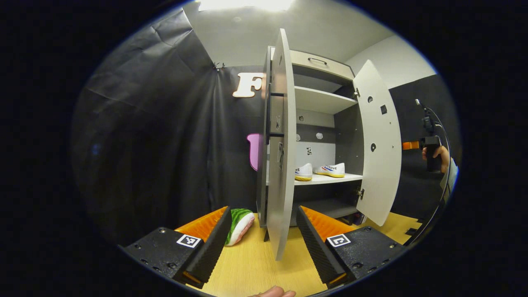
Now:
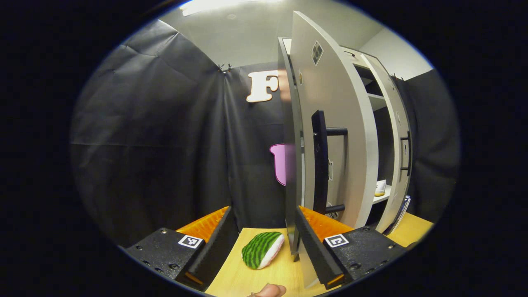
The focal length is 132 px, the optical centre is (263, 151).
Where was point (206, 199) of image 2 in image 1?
[186, 177]
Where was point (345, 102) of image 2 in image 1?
[285, 87]
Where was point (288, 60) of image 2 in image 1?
[270, 65]
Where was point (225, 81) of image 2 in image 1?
[217, 77]
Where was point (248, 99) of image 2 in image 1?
[234, 94]
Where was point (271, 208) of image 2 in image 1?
[243, 193]
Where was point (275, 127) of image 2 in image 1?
[253, 119]
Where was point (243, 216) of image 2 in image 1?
[217, 196]
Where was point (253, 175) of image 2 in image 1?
[229, 160]
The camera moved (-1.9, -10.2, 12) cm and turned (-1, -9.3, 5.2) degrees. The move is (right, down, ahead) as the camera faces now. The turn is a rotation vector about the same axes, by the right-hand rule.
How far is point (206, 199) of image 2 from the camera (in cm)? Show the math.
Same point in image 1: (186, 177)
Lens distortion: too large to triangulate
Estimated depth ~ 60.2 cm
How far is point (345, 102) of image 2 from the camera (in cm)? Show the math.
Same point in image 1: (285, 87)
Lens distortion: too large to triangulate
Estimated depth ~ 11.3 cm
